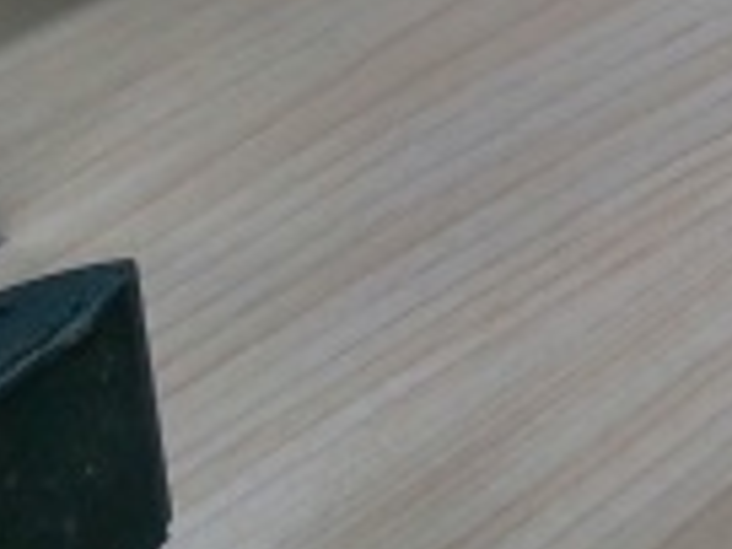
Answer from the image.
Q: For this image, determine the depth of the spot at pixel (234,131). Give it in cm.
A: ~20.9 cm
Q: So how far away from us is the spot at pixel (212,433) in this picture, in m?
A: ~0.163 m
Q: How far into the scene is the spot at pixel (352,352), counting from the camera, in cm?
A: ~16.5 cm
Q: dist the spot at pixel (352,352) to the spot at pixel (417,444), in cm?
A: ~2.0 cm
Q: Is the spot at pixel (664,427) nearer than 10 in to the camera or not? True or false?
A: True
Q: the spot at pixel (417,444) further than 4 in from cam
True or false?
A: True
